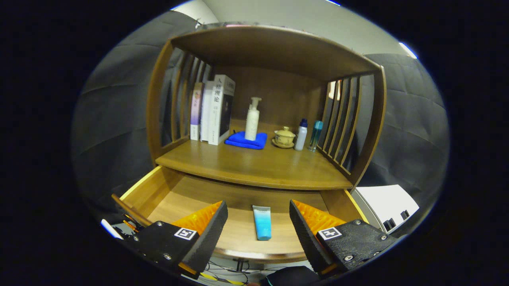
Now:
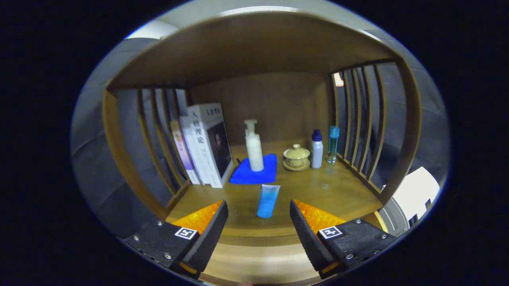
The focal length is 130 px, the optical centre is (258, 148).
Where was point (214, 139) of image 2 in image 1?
[225, 104]
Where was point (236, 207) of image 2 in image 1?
[224, 160]
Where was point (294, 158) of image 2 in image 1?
[282, 135]
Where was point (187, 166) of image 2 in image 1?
[194, 121]
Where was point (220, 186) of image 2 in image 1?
[216, 143]
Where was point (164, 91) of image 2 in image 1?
[199, 60]
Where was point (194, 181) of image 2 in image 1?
[193, 137]
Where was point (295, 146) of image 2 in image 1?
[285, 127]
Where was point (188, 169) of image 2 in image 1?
[193, 124]
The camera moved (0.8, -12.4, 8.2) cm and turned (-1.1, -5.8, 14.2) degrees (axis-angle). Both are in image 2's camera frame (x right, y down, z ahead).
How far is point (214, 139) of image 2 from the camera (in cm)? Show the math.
In image 1: (225, 104)
Lens distortion: too large to triangulate
Depth ≈ 34.8 cm
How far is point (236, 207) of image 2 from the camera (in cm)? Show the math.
In image 1: (224, 160)
Lens distortion: too large to triangulate
Depth ≈ 28.2 cm
